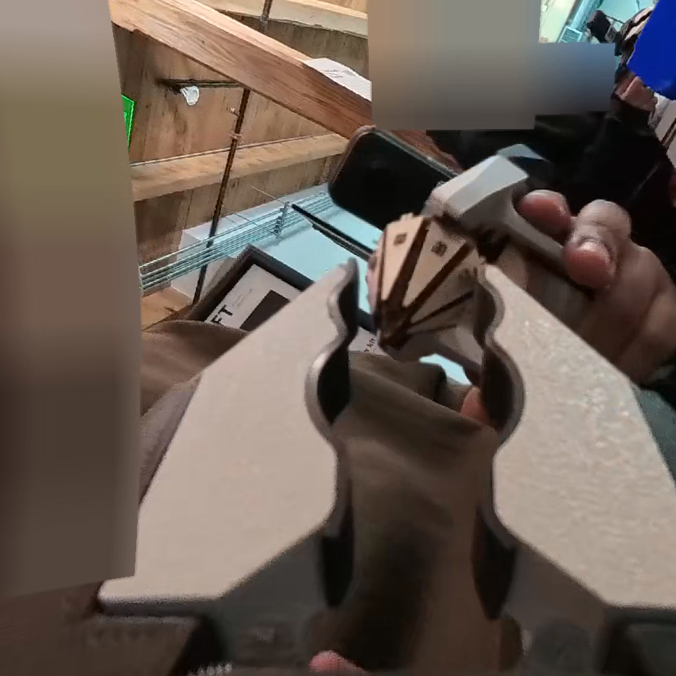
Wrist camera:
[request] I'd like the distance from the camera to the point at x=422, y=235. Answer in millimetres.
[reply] 151 millimetres
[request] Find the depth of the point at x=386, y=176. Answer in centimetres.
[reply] 29.4 centimetres
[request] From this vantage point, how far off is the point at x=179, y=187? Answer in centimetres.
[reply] 411.3 centimetres
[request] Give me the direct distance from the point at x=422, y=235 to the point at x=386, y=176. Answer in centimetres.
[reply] 15.4 centimetres
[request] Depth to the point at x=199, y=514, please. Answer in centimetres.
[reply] 7.6 centimetres
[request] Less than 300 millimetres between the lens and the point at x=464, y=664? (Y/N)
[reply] Y
